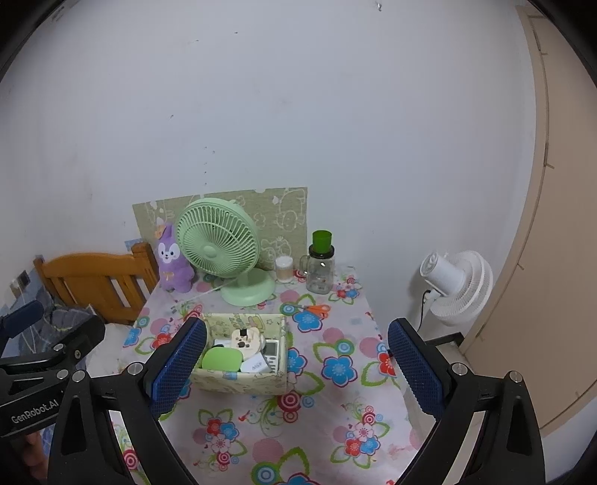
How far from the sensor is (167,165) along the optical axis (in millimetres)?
575

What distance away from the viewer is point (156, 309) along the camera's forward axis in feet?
2.02

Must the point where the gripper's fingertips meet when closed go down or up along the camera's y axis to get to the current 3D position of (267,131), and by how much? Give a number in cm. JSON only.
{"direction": "up", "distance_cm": 37.5}

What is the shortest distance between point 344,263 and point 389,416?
54.4cm

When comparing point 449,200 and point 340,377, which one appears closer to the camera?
point 340,377

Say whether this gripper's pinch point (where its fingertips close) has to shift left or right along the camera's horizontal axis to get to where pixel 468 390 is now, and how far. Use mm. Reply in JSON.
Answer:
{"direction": "right", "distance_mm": 58}

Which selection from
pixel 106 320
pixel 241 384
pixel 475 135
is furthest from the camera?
pixel 106 320

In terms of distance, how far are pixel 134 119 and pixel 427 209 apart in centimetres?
101.4

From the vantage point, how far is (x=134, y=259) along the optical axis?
27.02 inches

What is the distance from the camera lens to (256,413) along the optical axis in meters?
0.37

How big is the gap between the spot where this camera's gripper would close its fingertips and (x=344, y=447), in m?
0.37

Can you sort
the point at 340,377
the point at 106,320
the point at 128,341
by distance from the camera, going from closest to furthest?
1. the point at 340,377
2. the point at 128,341
3. the point at 106,320

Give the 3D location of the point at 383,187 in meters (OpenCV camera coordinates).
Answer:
(0.271, -0.216, 0.663)

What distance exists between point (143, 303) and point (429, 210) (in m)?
1.19

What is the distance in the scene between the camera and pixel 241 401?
0.39 m

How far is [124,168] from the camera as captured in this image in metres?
0.55

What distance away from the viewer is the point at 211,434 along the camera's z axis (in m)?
0.32

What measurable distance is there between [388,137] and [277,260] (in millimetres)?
509

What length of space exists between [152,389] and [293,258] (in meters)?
0.72

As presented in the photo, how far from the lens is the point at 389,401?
0.38 metres

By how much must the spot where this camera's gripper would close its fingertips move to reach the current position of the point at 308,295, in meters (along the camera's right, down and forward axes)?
(0.034, 0.081, 0.543)

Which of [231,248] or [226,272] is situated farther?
[226,272]

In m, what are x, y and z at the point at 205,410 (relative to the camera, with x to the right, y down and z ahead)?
(-0.189, 0.318, 0.369)

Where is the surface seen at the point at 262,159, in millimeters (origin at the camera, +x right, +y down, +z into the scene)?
(-98, -271, 600)

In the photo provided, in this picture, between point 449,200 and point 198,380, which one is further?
point 449,200

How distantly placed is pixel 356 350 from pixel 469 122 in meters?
0.83

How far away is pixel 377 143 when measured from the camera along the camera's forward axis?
587 mm
